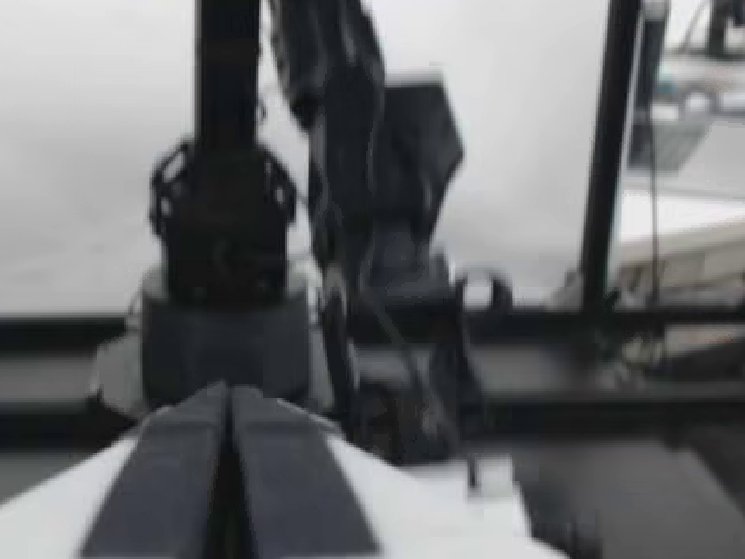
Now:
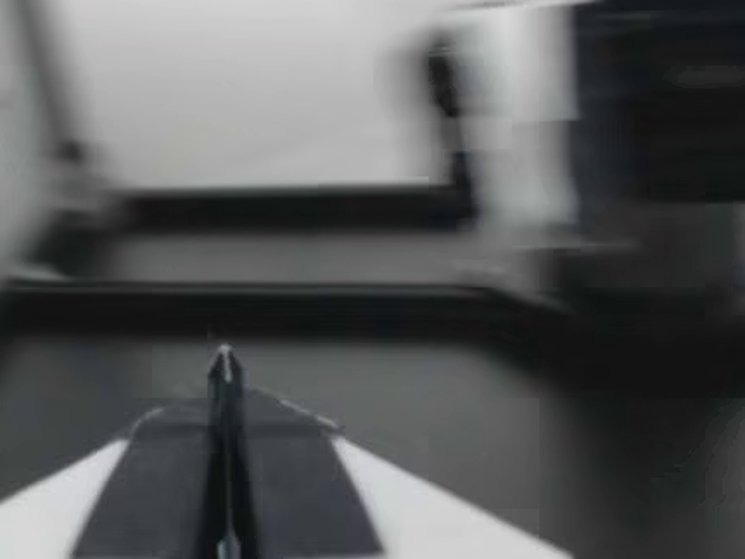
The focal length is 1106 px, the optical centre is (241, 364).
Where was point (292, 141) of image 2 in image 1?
out of view
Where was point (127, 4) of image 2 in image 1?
out of view
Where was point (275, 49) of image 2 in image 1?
out of view
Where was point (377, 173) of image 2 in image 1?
[12, 304]
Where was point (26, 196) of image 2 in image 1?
out of view
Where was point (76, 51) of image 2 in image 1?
out of view
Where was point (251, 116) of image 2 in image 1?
out of view
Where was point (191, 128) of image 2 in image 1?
out of view
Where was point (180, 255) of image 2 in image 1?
out of view
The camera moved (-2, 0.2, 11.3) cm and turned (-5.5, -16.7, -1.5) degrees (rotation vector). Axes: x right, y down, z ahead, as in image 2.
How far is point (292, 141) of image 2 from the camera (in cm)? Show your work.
In image 1: out of view, so can't triangulate
Depth by eye ≈ 89.8 cm
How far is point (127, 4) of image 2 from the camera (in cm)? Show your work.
In image 1: out of view, so can't triangulate
Depth by eye ≈ 83.3 cm
